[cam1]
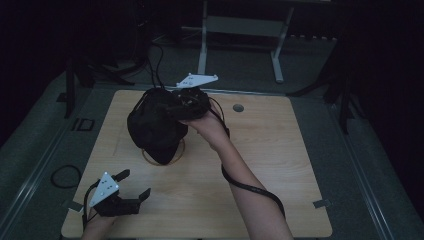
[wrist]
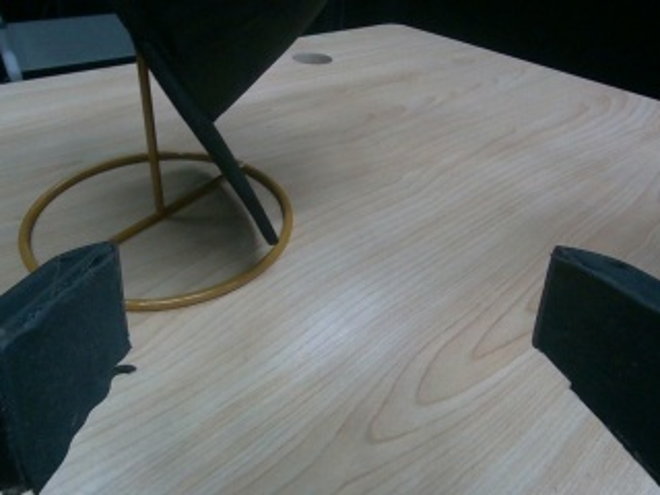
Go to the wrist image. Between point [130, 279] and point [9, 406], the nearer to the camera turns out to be point [9, 406].
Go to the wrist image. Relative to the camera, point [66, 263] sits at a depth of 8.0 cm.
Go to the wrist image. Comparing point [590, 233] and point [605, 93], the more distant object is point [605, 93].
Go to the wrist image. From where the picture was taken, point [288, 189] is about 31.0 cm away.
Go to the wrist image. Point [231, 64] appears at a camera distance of 20.2 cm.
